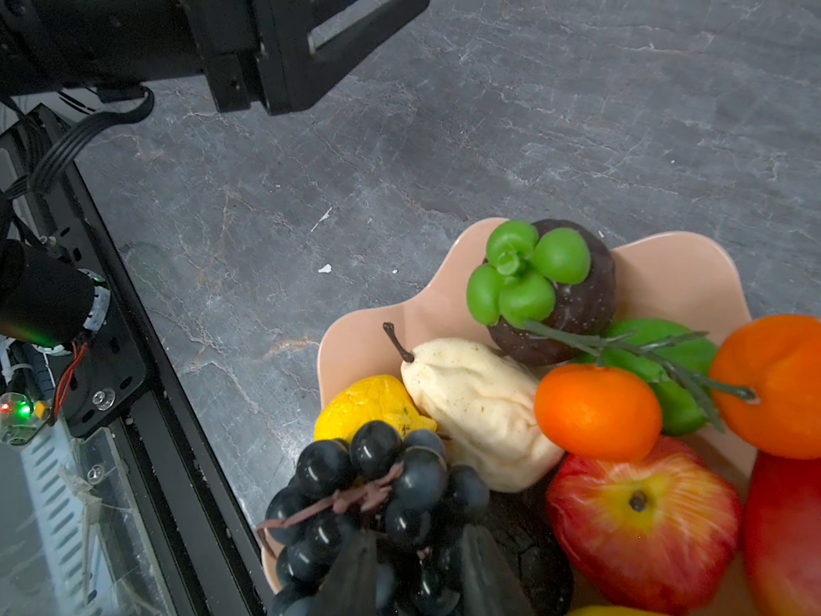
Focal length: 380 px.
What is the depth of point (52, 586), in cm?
25.0
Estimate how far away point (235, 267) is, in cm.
31.0
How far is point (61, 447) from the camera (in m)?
0.28
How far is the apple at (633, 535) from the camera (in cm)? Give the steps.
Actual size ≈ 5.9 cm
Endpoints: (592, 581), (701, 461)
Size in the image = sqrt((701 - 592)^2 + (581 - 461)^2) = 162 px
Depth = focal length * actual size / size in the image = 380 * 5.9 / 162 = 13.8 cm
